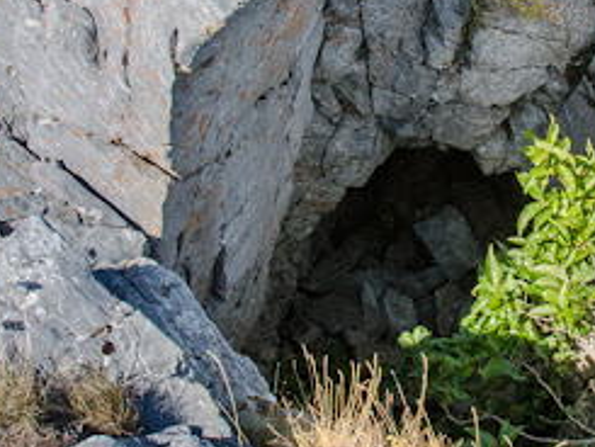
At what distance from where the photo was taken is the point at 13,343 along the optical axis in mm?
4588

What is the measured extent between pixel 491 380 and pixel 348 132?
2.59 m

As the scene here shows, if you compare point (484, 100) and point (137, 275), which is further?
point (484, 100)

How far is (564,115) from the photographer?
7666 millimetres

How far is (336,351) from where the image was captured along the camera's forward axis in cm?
923

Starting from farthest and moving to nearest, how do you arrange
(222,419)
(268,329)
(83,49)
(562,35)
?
(268,329), (562,35), (83,49), (222,419)

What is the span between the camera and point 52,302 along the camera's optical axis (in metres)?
4.71

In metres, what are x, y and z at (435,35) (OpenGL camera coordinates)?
(1.18, 1.61, -7.04)

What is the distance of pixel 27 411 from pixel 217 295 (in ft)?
8.01

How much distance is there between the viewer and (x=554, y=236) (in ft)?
18.6

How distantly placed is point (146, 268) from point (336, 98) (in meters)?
2.84

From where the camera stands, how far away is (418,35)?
710cm

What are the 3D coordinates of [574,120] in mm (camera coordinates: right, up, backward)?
(2608, 972, -7605)

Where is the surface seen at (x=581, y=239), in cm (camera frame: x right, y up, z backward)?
(196, -12, -560)

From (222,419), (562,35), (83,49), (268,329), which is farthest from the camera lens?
(268,329)

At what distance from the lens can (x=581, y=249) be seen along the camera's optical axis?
5624 millimetres

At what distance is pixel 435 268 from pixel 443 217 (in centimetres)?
62

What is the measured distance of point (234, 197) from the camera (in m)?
6.30

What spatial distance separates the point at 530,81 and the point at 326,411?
400cm

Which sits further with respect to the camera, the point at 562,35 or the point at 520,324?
the point at 562,35

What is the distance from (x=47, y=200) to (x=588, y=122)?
15.4 feet

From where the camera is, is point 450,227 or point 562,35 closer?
point 562,35

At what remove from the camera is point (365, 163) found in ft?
26.2
